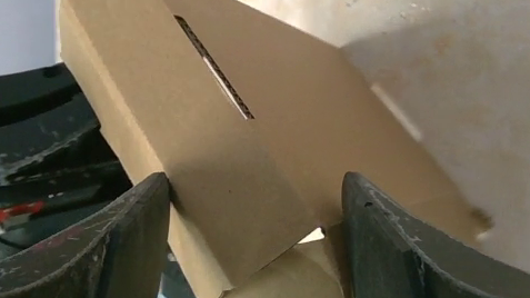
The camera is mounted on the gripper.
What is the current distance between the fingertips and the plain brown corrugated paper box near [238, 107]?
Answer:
roughly 0.024 m
